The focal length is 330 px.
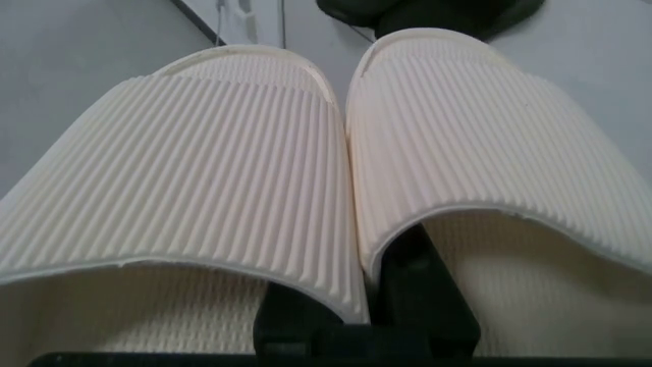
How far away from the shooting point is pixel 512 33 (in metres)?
0.310

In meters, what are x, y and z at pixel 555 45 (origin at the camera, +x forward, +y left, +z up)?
(0.304, -0.218, 0.127)

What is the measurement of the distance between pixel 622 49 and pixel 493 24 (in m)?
0.126

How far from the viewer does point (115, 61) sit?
140.1 cm

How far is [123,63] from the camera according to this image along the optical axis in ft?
4.589

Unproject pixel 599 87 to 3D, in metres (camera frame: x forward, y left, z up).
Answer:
(0.280, -0.239, 0.081)

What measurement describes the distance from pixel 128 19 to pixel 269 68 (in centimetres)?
174.1

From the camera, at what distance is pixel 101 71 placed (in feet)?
4.508

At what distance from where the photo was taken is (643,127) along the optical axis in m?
0.260

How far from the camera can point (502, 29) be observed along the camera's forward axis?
31.3cm

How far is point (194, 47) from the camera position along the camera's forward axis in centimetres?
143.8

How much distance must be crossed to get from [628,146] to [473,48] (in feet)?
0.617

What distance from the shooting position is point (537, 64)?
0.289 m

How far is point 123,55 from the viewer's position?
141.7 centimetres

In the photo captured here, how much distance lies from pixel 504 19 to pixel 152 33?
5.192ft

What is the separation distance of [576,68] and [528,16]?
74 millimetres

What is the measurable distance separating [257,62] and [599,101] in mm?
284

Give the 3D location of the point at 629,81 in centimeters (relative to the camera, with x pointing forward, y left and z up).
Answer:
(28.8, -27.2, 8.9)
